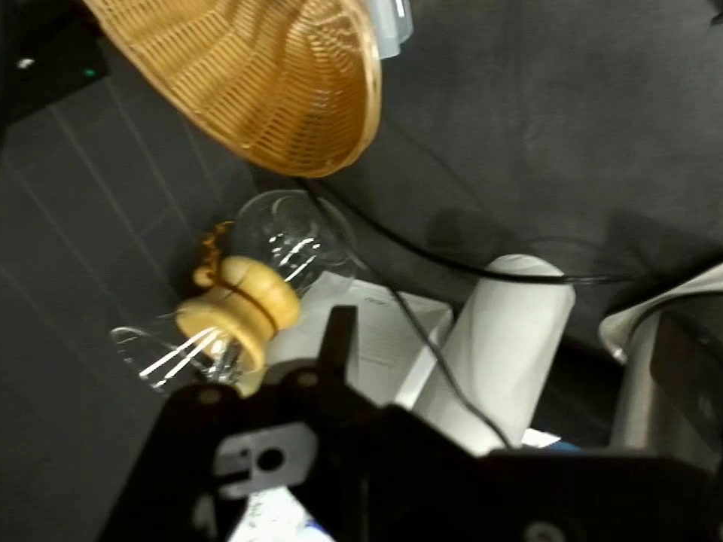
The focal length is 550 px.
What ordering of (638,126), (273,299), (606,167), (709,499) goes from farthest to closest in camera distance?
(273,299), (606,167), (638,126), (709,499)

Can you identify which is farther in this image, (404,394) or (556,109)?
(404,394)

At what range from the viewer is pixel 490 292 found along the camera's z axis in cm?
47.9

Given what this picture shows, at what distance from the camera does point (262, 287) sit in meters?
0.495

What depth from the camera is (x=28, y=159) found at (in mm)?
395

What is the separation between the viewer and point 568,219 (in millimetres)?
440

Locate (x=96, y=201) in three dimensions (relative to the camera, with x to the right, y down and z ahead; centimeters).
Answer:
(-20.4, -5.4, 44.8)

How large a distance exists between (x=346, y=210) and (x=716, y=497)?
0.521 m

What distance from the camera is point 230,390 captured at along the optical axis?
114 mm

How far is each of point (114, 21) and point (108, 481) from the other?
41.2 cm

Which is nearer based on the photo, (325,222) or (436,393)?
(436,393)

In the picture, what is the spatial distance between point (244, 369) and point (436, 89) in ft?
0.956

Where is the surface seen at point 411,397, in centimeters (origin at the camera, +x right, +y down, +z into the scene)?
(4.7, 11.6, 50.6)

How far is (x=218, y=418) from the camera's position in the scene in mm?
103

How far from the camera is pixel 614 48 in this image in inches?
12.95

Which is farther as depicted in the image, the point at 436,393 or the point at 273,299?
the point at 273,299

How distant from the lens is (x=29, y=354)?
0.440 metres

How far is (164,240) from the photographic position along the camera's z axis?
516 mm

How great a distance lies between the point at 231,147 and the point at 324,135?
2.42 inches

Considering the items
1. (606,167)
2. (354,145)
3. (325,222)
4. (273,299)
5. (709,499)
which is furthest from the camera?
(325,222)

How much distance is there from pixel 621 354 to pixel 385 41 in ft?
1.133

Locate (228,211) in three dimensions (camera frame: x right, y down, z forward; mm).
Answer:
(-134, -61, 577)

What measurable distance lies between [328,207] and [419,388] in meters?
0.211
